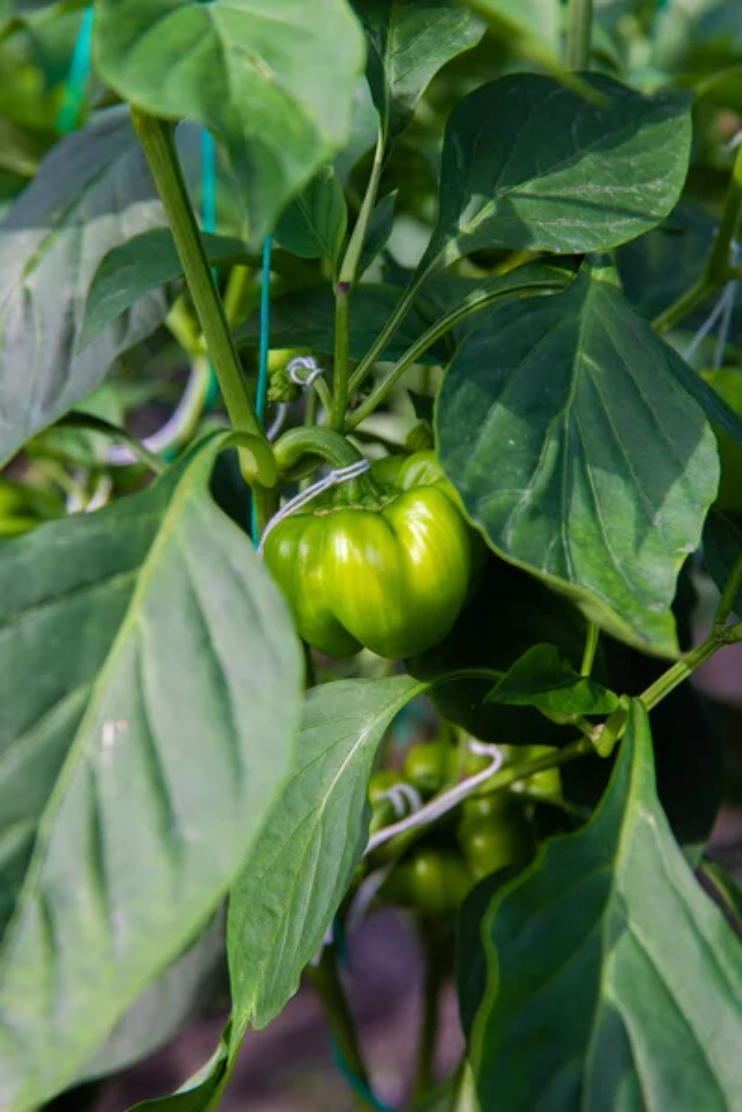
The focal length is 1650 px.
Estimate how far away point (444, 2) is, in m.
0.558
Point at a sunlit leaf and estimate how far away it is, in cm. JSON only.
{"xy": [557, 167], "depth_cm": 55.3}
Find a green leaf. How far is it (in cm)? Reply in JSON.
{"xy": [581, 453], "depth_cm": 49.9}
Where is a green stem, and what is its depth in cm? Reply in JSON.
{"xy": [195, 267], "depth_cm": 51.7}
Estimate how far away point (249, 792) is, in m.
0.413
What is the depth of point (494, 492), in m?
0.481
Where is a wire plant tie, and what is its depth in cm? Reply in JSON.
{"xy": [314, 493], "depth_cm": 56.2}
